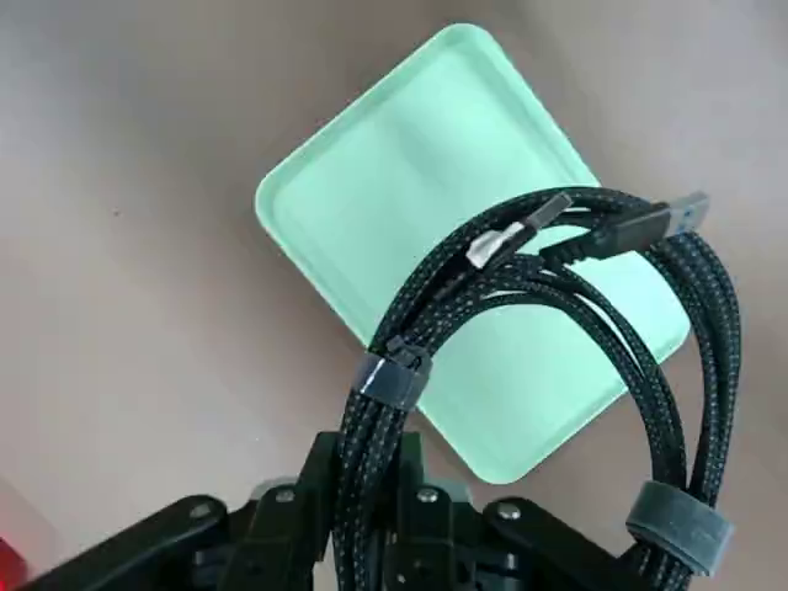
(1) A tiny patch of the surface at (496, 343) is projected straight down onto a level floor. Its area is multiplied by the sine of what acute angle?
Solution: 89°.
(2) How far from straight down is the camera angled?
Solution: 7°.
